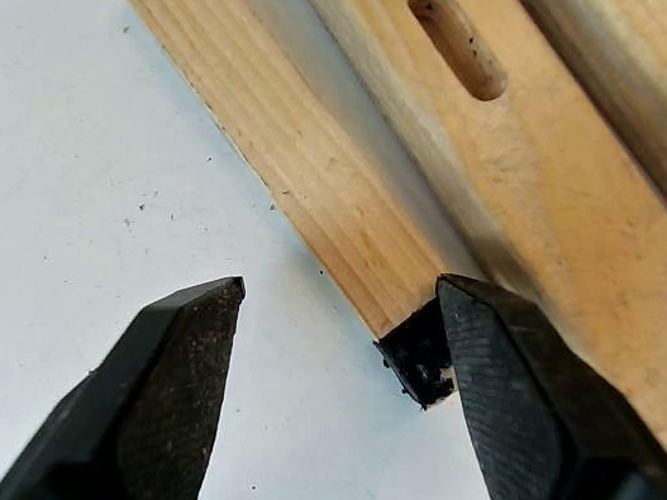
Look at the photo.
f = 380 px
> How far is the spot at pixel x=75, y=360 away from the crossbar at x=280, y=160, in centimeters? Leave out the unit.
8
> What's the distance between the spot at pixel x=272, y=108 and the spot at pixel x=347, y=375, in centimeters? Leave out the unit.
8
> please estimate depth for the crossbar at x=280, y=160
Report lengths in centimeters. Leave out the unit.
11
> What is the distance between the spot at pixel x=328, y=220 and the spot at pixel x=289, y=371, measured point to point, in centimeters? Leave out the unit.
5
> Along the viewing direction, how far away is the spot at pixel x=347, y=375, in centimeters? Leave out the unit.
11
